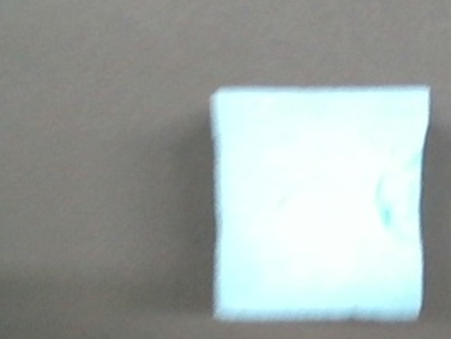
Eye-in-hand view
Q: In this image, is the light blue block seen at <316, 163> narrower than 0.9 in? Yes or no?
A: no
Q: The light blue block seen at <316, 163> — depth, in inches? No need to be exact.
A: about 7 in
